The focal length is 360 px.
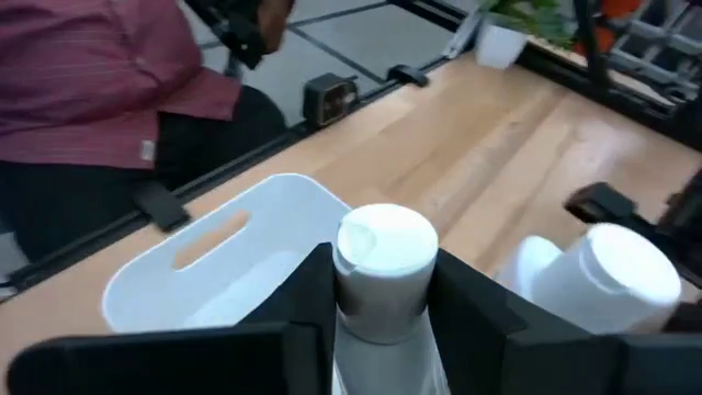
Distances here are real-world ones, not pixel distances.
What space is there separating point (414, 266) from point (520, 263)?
0.237 feet

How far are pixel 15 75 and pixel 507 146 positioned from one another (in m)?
0.653

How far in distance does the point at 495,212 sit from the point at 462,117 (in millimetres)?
172

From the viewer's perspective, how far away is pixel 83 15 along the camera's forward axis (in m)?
0.464

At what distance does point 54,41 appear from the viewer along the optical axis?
46.3 cm

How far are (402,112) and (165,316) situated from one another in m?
0.363

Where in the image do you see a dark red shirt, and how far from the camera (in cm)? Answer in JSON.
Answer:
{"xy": [99, 66], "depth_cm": 49.2}

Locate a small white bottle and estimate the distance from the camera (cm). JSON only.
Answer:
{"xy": [377, 273], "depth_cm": 8.3}

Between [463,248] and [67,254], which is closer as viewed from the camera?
[67,254]

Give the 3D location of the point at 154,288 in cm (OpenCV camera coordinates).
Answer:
(-12.2, 5.3, 21.6)

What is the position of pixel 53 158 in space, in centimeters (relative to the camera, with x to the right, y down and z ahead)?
(-42.4, -6.2, 49.8)

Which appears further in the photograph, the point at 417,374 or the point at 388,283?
the point at 417,374

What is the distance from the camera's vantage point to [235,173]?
350mm

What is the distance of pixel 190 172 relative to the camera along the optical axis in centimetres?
60.9

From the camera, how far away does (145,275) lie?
202 mm

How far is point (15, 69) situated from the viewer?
0.461 m

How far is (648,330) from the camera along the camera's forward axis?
0.099 m

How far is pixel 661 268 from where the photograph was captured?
0.326 ft
